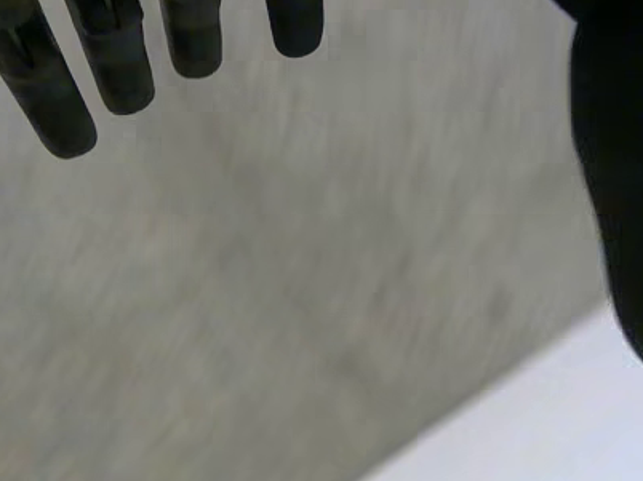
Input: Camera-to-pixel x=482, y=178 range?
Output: About 69.3 cm from the camera.
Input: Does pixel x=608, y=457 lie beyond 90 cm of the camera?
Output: no
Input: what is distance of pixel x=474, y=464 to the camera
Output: Pixel x=474, y=464 sits about 53.5 cm away.
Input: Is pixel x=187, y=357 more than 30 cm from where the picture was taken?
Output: yes
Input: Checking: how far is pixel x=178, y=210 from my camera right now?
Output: Looks like 58.3 cm.
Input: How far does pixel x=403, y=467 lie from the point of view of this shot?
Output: Maybe 58.9 cm.
